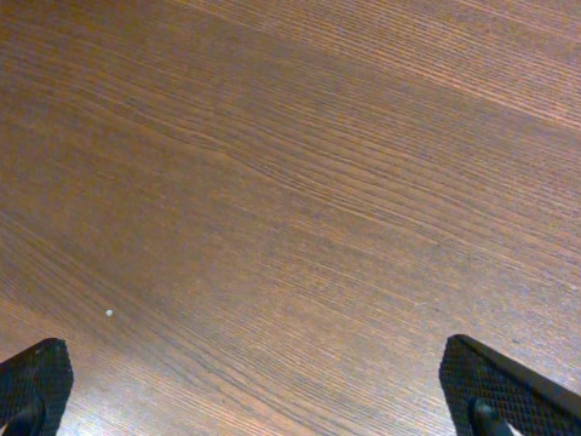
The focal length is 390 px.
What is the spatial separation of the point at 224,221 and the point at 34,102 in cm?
19.4

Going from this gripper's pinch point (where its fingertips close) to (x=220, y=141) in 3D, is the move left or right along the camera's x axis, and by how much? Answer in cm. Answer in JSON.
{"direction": "left", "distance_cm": 4.6}

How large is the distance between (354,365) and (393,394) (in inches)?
1.35

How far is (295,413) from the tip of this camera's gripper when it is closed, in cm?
23.0

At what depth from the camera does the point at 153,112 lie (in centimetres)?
30.5

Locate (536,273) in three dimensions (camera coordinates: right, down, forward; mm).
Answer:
(168, 38, 281)

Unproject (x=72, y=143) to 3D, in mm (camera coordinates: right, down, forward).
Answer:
(-181, -62, 311)

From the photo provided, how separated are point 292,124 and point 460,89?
12.0cm

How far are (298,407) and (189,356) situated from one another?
9.2 centimetres

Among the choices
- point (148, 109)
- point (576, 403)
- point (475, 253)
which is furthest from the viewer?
point (148, 109)

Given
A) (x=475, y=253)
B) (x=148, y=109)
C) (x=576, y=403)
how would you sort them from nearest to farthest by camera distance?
1. (x=576, y=403)
2. (x=475, y=253)
3. (x=148, y=109)

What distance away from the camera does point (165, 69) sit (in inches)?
11.99

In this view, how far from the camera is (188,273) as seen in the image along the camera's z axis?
30.2 centimetres

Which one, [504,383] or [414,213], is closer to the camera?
[504,383]

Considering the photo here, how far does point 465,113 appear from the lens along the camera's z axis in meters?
0.28

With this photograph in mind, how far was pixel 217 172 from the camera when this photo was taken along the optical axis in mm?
301

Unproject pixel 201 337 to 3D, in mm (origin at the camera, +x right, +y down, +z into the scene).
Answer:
(-70, 93, 301)

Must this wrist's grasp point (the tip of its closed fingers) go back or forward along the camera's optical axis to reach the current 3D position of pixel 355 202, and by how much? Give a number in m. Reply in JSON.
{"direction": "forward", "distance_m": 0.197}

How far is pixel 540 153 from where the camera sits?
28.1cm

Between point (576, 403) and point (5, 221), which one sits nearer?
point (576, 403)

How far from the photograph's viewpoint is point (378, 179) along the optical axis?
11.42 inches

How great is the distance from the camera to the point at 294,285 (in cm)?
29.5

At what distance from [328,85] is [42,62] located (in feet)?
0.79

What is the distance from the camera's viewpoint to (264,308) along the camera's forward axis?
0.974 feet

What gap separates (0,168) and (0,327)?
0.449 feet

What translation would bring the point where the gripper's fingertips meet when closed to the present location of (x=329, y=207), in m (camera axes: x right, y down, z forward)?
(0.037, -0.042, 0.198)
